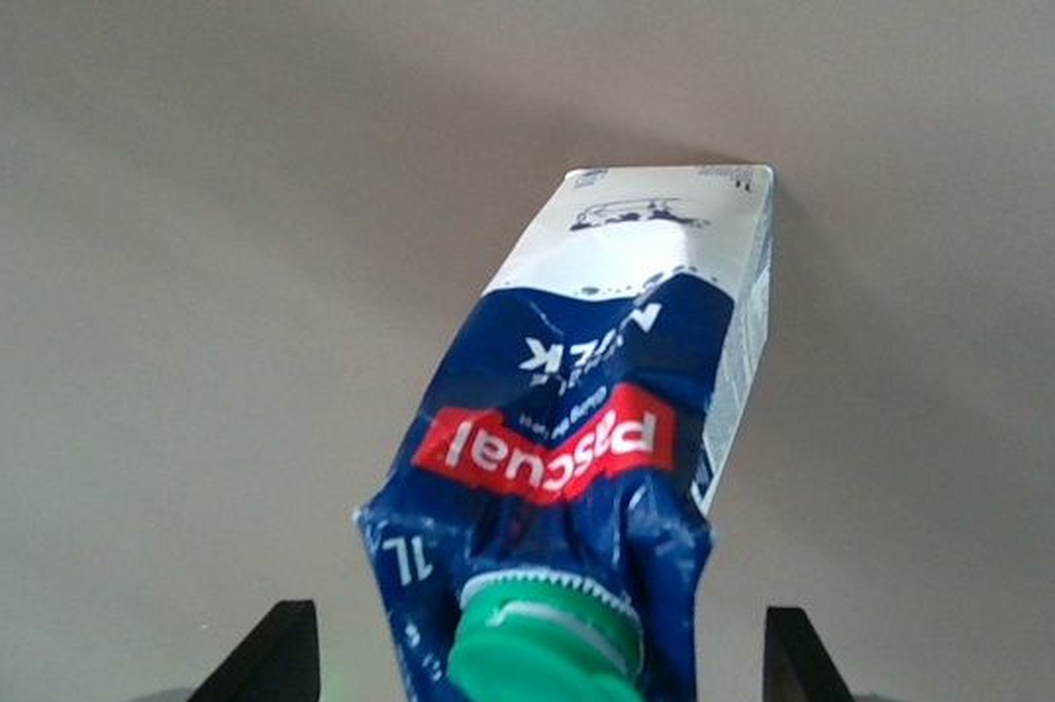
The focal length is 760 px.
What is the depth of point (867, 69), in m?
0.239
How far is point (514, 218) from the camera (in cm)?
29.1
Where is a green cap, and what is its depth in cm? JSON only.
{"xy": [544, 657], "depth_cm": 11.1}
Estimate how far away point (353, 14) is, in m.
0.265
